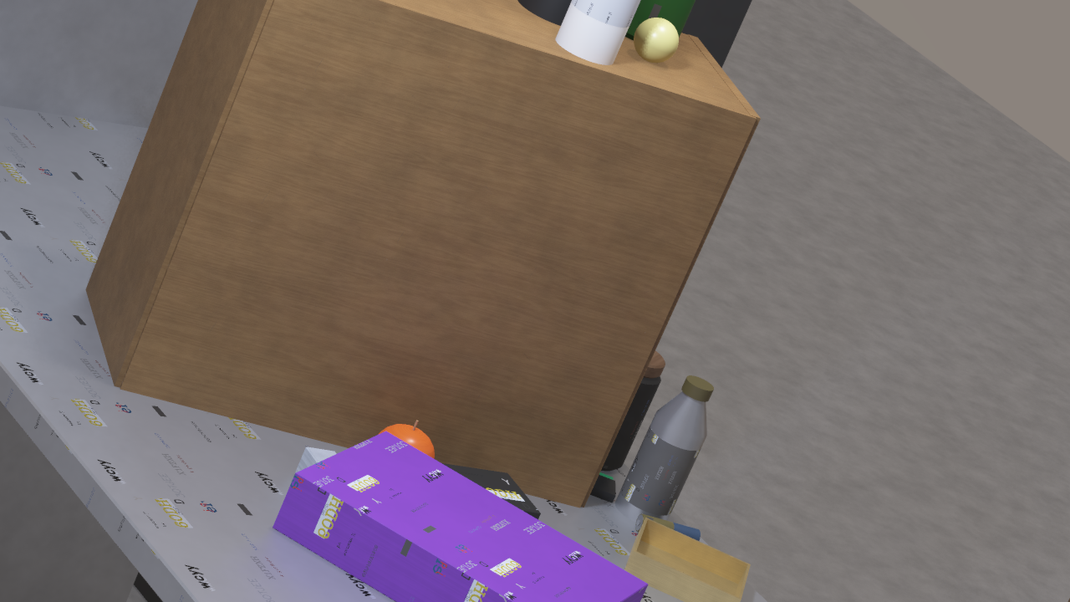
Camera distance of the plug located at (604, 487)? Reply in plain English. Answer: About 3.46 metres from the camera.
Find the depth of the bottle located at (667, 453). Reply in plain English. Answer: Close to 3.41 metres.
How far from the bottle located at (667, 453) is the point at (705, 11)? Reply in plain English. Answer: Close to 1.06 metres.
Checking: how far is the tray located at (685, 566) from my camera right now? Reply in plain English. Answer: That's 3.37 metres.
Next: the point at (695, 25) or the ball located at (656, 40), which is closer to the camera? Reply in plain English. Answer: Should be the ball located at (656, 40).
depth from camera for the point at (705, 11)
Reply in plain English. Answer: Estimated at 4.32 metres.
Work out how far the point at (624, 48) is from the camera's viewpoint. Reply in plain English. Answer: The camera is 3.30 metres from the point at (624, 48).
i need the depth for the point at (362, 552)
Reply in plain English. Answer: The camera is 3.05 metres from the point at (362, 552).
